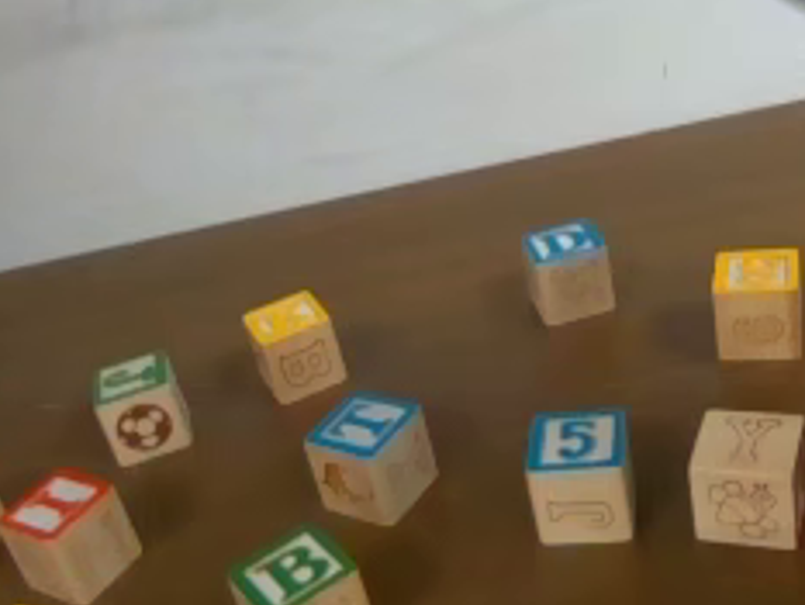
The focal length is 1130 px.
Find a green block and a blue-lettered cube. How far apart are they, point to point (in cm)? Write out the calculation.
Green block: at (302, 568), depth ≈ 32.4 cm
Blue-lettered cube: at (371, 451), depth ≈ 36.6 cm
Gap across the image ≈ 3.3 cm
Depth gap = 36.6 - 32.4 = 4.2 cm
Straight-line distance = sqrt(gap across the image^2 + depth gap^2) = sqrt(3.3^2 + 4.2^2) = 5.3 cm
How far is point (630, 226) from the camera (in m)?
0.530
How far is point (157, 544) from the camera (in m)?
0.396
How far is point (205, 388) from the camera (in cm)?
48.0
